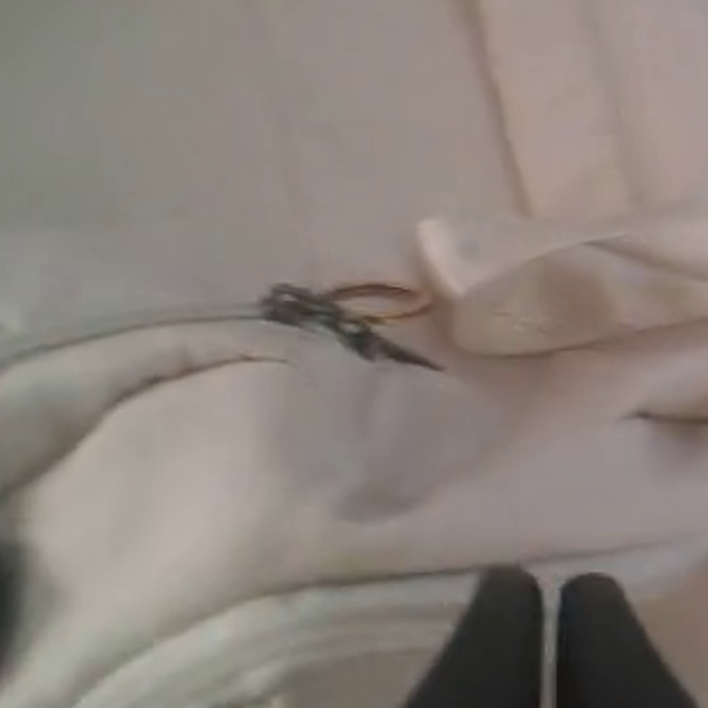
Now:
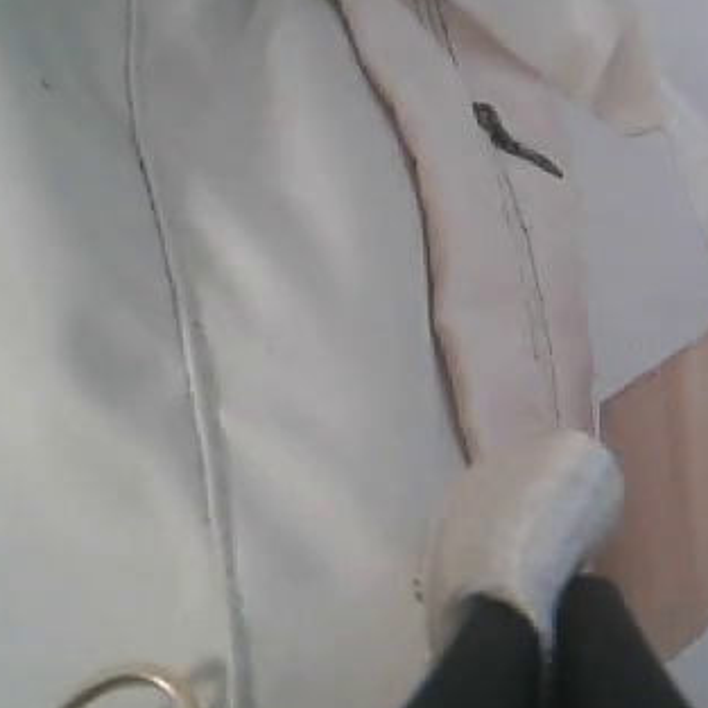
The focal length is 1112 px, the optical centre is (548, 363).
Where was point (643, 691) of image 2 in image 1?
on the gripper
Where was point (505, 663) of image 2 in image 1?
on the gripper
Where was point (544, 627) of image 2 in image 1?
on the gripper
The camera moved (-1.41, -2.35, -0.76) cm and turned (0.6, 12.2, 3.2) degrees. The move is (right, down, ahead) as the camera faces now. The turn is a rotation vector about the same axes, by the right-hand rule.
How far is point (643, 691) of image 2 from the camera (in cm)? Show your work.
Match in image 1: it moves with the camera, so can't triangulate
Depth by eye ≈ 9.1 cm
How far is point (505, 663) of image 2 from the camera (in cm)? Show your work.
Match in image 1: it moves with the camera, so can't triangulate
Depth by eye ≈ 9.4 cm
